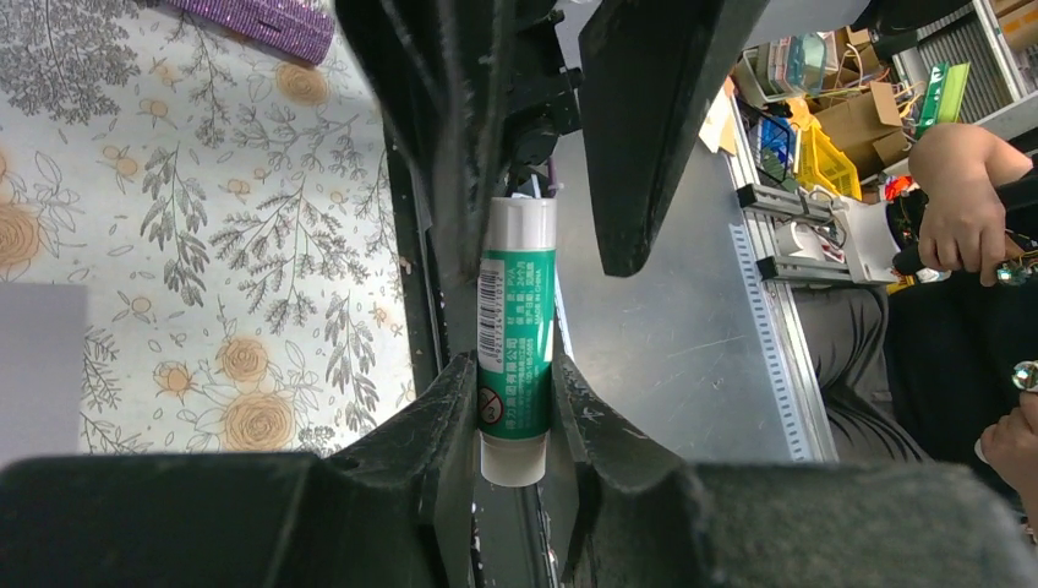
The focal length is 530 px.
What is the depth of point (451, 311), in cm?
42.8
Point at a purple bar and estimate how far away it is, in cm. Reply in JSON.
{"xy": [293, 27], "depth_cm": 38.7}
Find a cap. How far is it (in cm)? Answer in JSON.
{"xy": [513, 458], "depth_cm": 13.3}
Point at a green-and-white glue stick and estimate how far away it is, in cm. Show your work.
Pixel: (517, 266)
Endpoints: (511, 487), (518, 199)
Size in pixels = sqrt((518 - 511)^2 + (487 - 199)^2) = 288 px
Actual size ≈ 7.2 cm
Distance from the camera = focal length * actual size / size in pixels = 530 * 7.2 / 288 = 13.2 cm
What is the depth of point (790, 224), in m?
0.811
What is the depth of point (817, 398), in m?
0.744
